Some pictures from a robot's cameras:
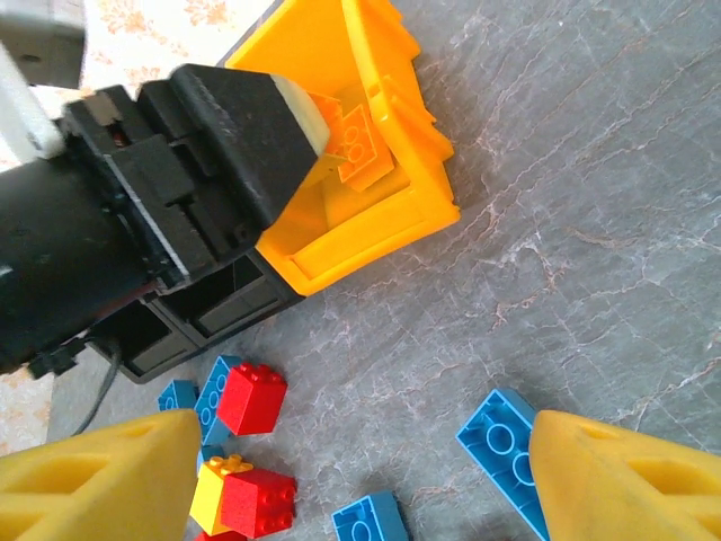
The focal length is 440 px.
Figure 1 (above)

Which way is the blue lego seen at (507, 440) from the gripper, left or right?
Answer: right
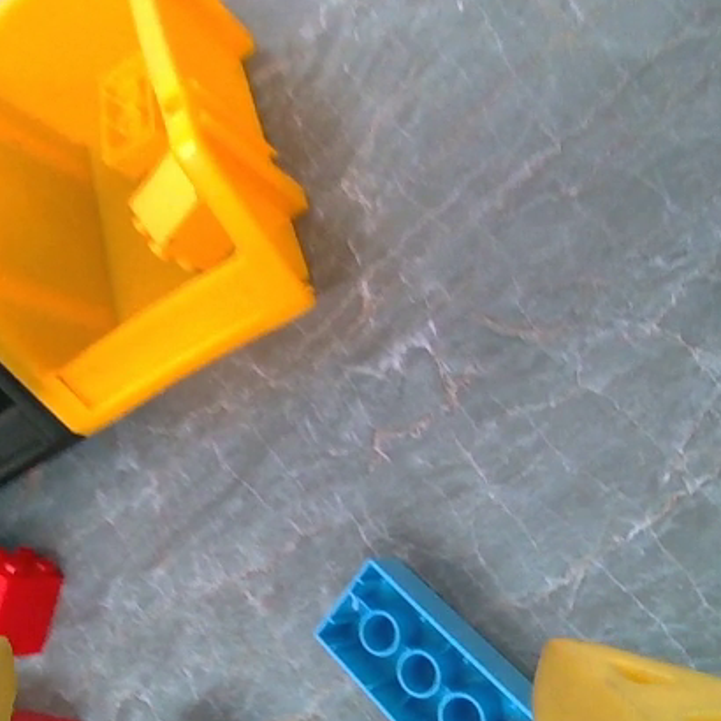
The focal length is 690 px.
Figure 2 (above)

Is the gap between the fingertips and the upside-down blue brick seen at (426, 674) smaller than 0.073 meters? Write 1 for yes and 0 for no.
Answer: 0
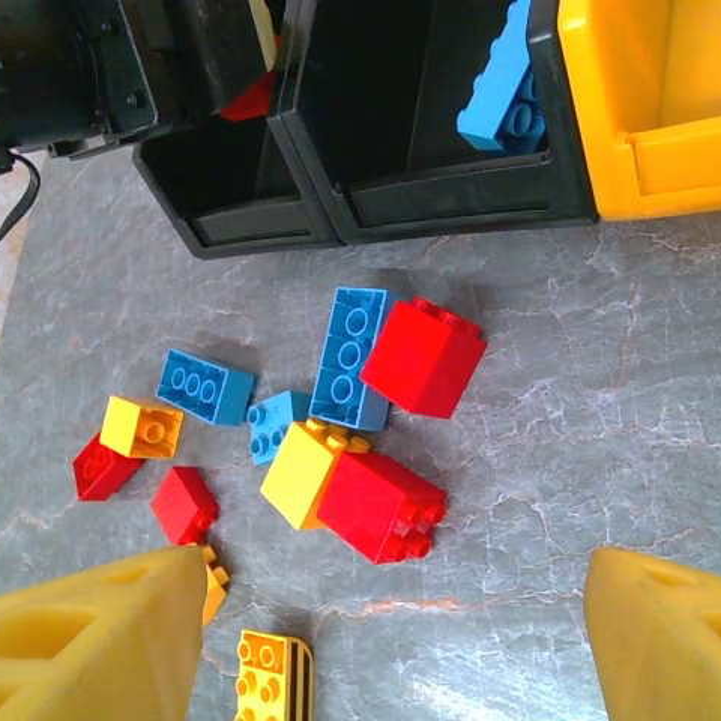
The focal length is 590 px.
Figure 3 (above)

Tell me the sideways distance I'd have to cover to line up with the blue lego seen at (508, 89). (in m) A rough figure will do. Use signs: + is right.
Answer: +0.04
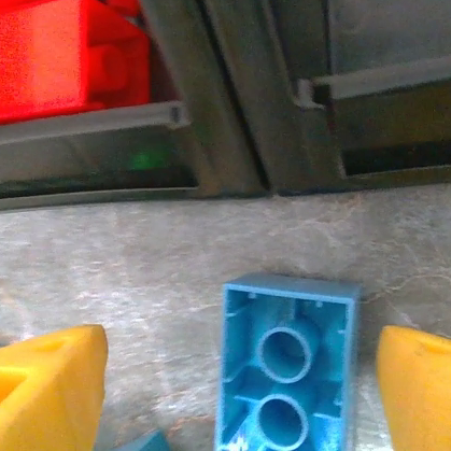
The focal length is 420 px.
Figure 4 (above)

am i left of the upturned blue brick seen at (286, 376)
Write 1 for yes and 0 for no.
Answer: 1
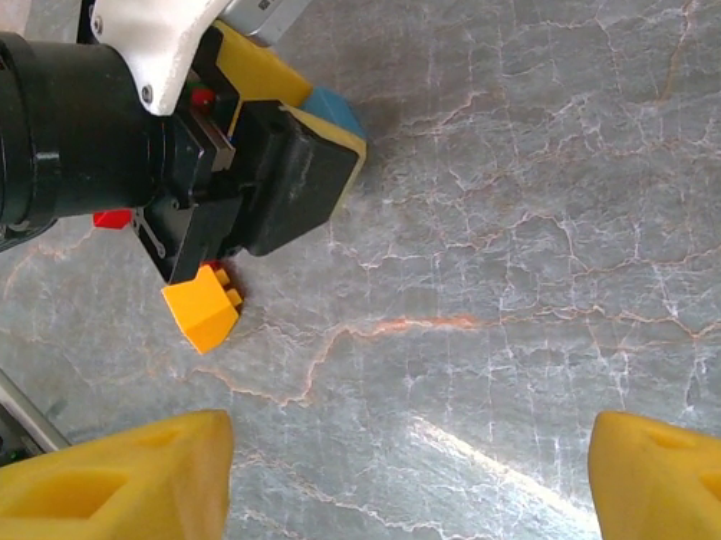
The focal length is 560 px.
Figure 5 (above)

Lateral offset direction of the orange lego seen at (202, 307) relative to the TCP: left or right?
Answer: left
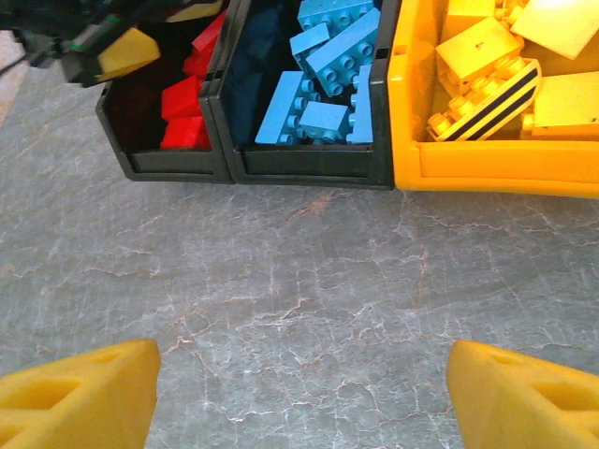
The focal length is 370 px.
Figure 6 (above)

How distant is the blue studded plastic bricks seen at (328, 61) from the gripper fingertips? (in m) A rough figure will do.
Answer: 0.23
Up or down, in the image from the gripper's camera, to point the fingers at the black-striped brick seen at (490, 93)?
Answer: up
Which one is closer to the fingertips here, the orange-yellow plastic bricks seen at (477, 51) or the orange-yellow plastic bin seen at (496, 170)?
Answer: orange-yellow plastic bin
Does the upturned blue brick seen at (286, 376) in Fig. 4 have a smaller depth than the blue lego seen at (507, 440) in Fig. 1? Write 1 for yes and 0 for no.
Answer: 1
